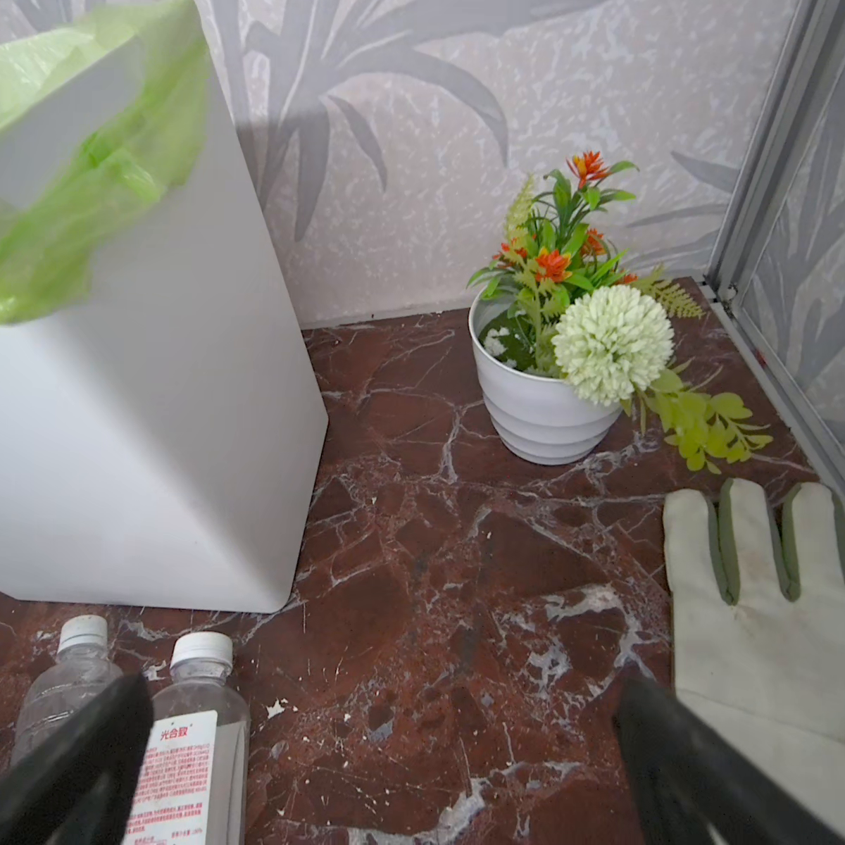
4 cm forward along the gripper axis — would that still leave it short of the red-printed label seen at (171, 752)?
Yes.

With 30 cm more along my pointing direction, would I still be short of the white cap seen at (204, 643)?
No.

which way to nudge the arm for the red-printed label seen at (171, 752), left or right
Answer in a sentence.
For the red-printed label seen at (171, 752), it's left.

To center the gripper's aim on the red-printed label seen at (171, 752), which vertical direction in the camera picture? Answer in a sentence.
Move the hand down.

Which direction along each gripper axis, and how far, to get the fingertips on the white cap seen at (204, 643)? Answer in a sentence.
Move the gripper 11.6 cm to the left, 18.6 cm down and 17.0 cm forward.

